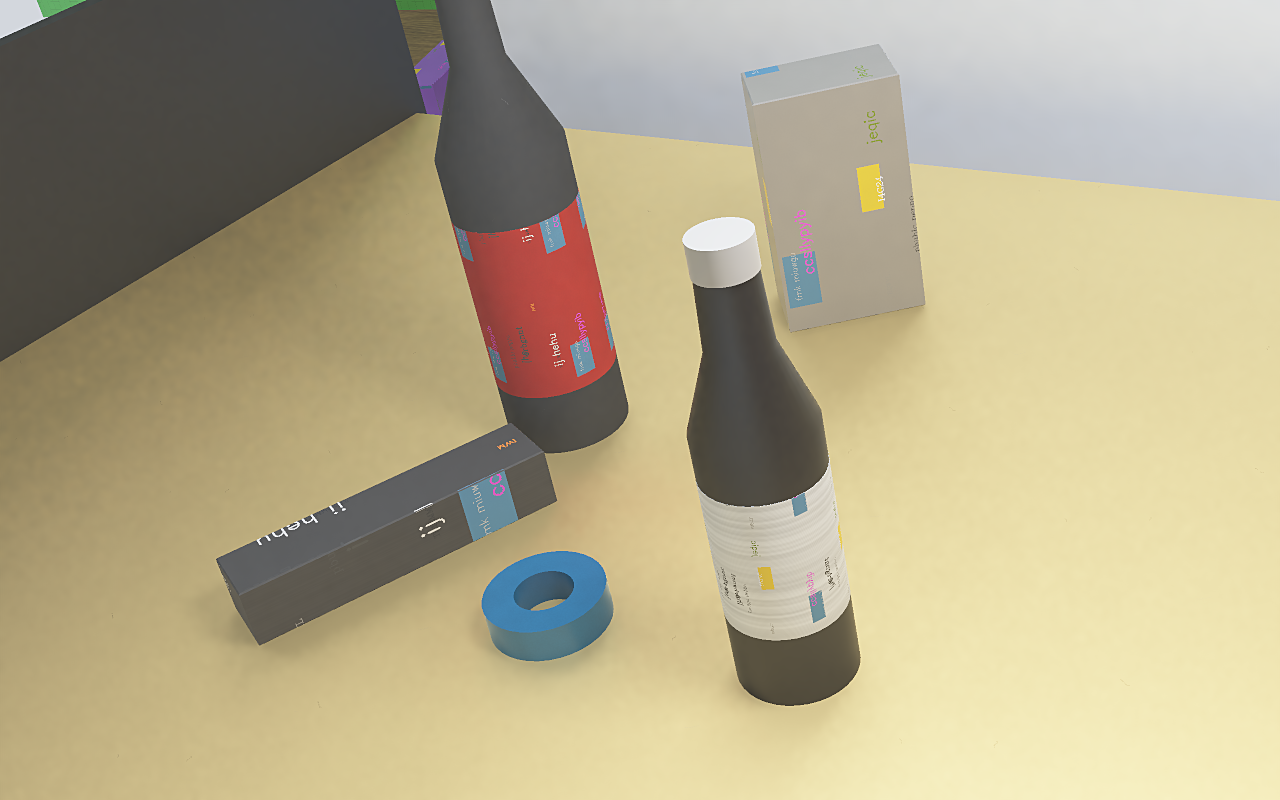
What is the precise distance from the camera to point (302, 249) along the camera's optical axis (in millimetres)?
1318

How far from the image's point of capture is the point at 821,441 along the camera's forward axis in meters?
0.69

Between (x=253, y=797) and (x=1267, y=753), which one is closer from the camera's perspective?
(x=1267, y=753)

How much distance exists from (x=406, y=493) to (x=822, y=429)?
29.7 centimetres

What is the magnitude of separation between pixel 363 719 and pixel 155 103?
701 millimetres

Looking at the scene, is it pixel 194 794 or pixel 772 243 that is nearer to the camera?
pixel 194 794

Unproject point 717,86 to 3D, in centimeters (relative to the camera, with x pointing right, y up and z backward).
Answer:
(7.0, 28.1, -144.4)

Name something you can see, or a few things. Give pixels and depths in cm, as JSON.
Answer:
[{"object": "box", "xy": [386, 532], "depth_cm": 88.1}]

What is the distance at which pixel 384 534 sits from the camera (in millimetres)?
881

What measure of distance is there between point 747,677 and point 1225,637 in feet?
0.72

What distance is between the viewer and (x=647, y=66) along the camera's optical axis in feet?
4.86

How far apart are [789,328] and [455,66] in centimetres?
29.3

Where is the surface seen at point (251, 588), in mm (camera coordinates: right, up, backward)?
(-206, -100, -853)

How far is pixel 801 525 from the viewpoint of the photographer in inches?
27.51

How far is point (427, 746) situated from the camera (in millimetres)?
774

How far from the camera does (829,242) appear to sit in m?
1.01

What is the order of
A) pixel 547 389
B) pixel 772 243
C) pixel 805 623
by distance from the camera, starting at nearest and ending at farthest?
1. pixel 805 623
2. pixel 547 389
3. pixel 772 243

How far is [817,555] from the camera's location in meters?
0.71
